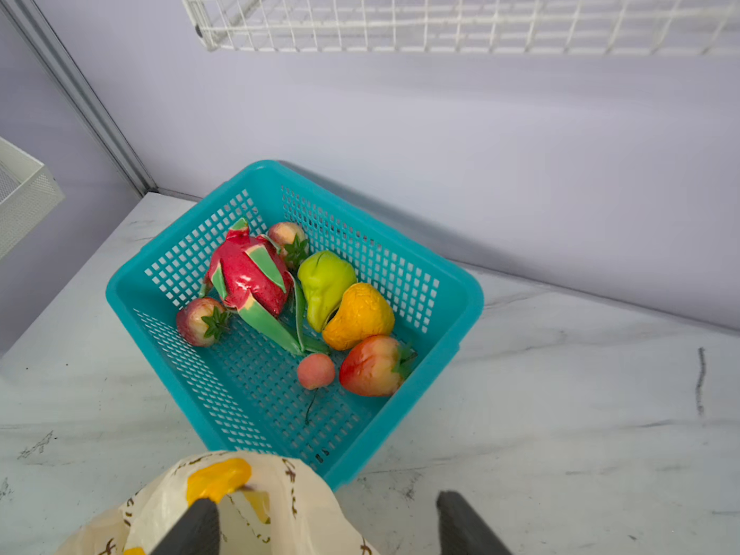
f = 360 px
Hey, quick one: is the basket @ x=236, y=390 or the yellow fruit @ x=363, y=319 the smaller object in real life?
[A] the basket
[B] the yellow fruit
B
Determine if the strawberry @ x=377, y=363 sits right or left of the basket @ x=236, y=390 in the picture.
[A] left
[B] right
B
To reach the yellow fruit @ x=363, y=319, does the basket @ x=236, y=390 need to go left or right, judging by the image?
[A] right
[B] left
A
